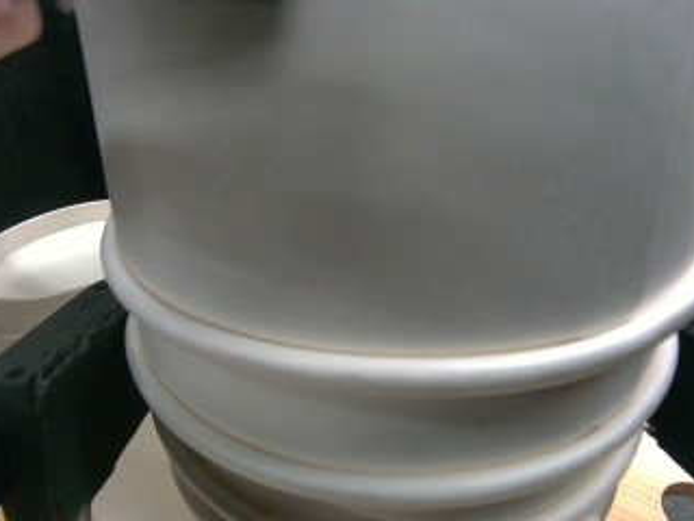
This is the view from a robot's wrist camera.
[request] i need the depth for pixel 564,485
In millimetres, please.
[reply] 62 mm.
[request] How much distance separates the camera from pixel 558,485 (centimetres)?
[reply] 6.1 cm.
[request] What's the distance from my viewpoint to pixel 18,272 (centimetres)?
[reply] 13.3 cm.
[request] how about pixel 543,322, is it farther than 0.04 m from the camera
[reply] Yes.
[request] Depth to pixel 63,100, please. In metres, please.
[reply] 1.061 m.
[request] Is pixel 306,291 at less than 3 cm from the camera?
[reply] No.
